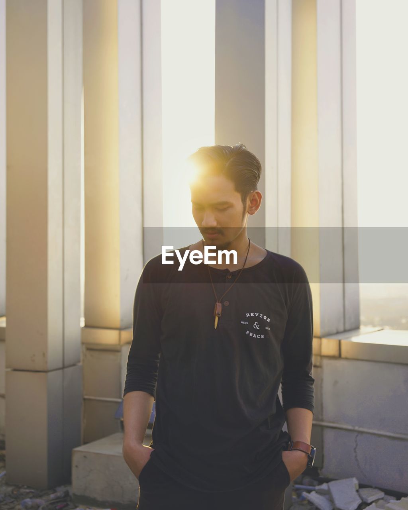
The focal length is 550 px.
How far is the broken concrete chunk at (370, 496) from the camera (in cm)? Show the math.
Endpoints: (359, 495), (384, 495)
Real size ≈ 16.4 cm
Size in the image = 384 − 359 = 25 px
Distance = focal length × real size ÷ size in the image = 550 × 16.4 ÷ 25 = 360.8 cm
